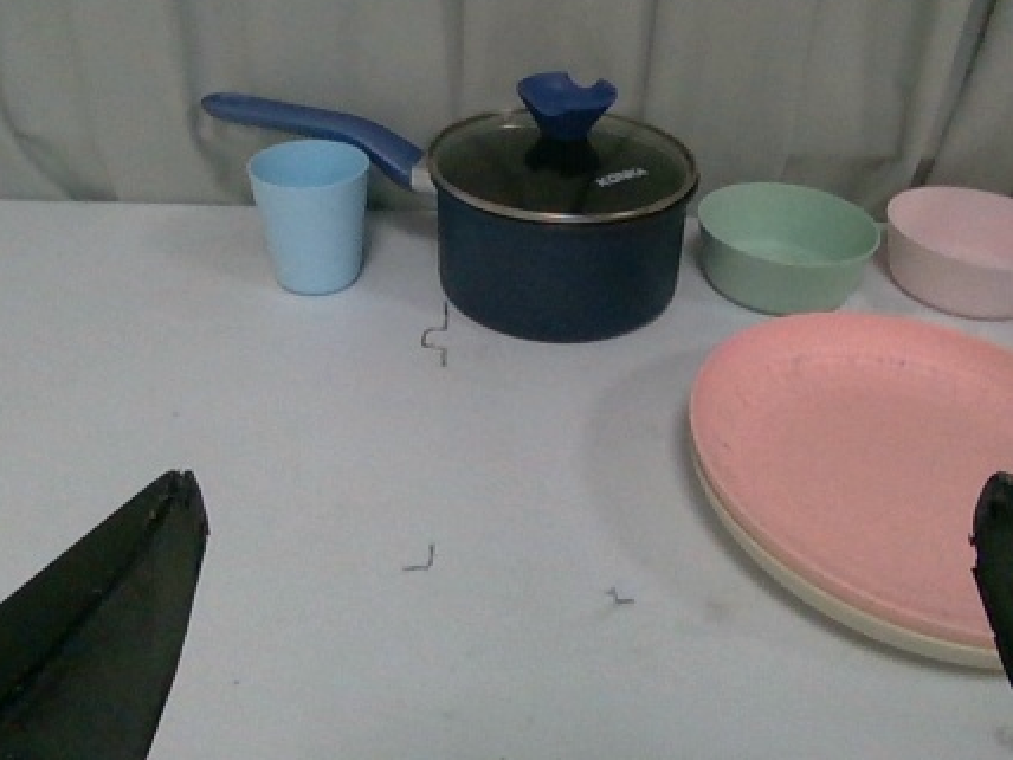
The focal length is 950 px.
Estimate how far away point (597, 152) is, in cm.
59.0
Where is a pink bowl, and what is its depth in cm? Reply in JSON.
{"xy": [962, 268], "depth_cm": 59.3}
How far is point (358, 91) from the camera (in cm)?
65.6
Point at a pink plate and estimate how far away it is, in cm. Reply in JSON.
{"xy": [850, 432], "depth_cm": 49.6}
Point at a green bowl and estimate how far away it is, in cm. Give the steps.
Pixel: (824, 245)
Edge pixels: (701, 248), (874, 248)
Span in pixels = 874 - 701 = 173 px
True span: about 11.3 cm
Depth = focal length * true span / span in pixels = 950 * 11.3 / 173 = 62.1 cm
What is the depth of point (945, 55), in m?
0.624
